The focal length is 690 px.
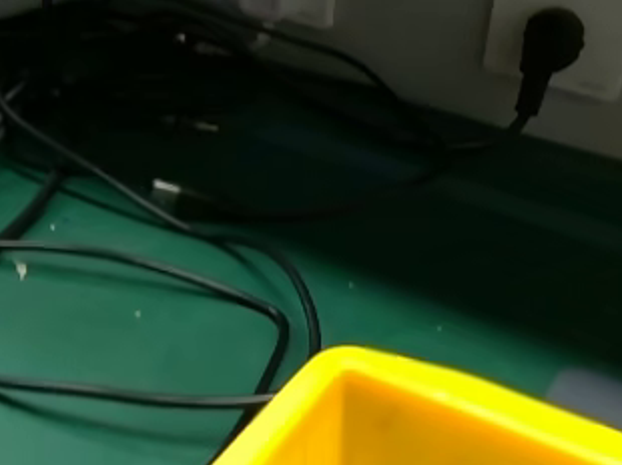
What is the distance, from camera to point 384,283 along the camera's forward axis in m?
0.365

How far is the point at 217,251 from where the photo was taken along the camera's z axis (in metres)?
0.398

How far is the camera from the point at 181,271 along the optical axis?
0.371 metres

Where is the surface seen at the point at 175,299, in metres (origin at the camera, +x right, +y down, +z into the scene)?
(-0.069, 0.035, 0.360)

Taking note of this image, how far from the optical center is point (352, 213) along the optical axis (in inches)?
17.21

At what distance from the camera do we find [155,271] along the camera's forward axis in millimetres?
379

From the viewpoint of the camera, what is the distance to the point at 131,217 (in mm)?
438

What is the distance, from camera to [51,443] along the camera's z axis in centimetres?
27.6

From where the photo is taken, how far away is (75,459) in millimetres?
268
